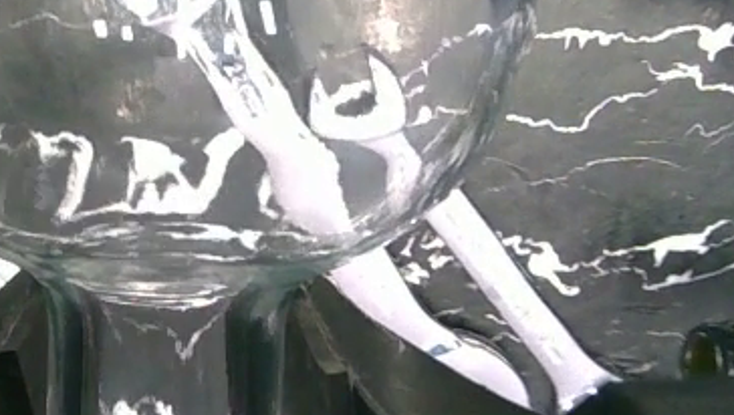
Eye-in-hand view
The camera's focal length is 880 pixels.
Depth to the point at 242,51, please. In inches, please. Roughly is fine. Around 3 inches.
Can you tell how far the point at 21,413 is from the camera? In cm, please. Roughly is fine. The depth is 8 centimeters.
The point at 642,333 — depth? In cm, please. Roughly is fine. It's roughly 31 centimeters from the lens.
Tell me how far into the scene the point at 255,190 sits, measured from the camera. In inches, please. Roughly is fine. Roughly 4 inches.
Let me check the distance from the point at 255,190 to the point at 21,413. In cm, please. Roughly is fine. Around 3 centimeters, point to point.
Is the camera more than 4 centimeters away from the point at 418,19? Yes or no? yes
